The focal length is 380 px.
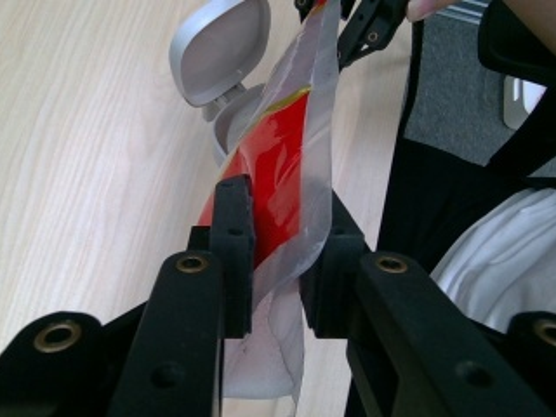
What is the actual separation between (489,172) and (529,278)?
19.4cm

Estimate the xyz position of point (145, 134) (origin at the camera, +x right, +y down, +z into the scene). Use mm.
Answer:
(-137, -76, 378)

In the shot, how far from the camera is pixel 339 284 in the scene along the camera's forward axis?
8.7 cm

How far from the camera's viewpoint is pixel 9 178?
13.84 inches

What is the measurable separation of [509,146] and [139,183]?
45.1 cm

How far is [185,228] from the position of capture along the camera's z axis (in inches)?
14.19

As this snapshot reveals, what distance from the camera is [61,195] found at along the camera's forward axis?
354mm

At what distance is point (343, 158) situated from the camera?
394mm

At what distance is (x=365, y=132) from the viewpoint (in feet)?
1.325

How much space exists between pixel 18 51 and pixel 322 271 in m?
0.455

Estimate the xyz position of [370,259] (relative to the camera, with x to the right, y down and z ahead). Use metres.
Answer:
(0.019, 0.011, 0.081)

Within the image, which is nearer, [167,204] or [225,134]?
[225,134]

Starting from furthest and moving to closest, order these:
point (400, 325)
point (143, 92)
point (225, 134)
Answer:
1. point (143, 92)
2. point (225, 134)
3. point (400, 325)

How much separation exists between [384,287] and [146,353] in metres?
0.043

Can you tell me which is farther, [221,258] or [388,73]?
[388,73]

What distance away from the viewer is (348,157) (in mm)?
395

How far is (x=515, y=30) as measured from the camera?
0.383 m

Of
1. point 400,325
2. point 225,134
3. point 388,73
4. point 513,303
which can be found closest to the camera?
point 400,325

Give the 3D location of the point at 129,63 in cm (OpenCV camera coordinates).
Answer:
(-16.0, -15.7, 39.4)

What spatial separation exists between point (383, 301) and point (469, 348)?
1.5cm

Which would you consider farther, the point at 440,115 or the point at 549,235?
the point at 440,115

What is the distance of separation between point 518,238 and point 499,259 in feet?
0.108

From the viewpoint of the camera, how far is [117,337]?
2.61 inches
